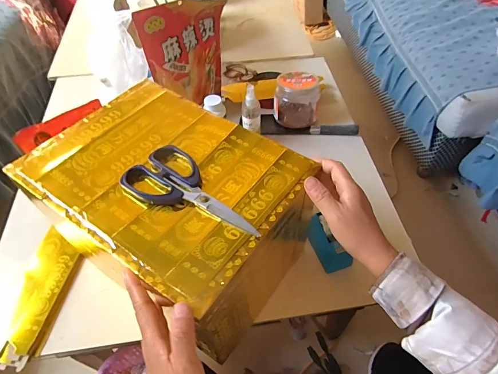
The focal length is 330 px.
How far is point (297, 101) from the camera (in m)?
0.758
